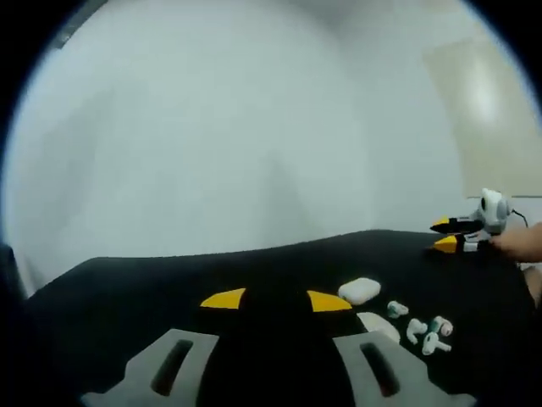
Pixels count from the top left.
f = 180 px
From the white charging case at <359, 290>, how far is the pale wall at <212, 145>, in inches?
Close to 20.4 in.
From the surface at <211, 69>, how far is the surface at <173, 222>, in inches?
Close to 21.5 in.
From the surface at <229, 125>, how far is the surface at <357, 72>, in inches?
Close to 36.3 in.
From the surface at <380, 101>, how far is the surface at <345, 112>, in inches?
Close to 9.1 in.
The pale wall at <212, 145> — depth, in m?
0.494 m, roughly.
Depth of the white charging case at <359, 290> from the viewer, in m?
It's 0.199 m away.
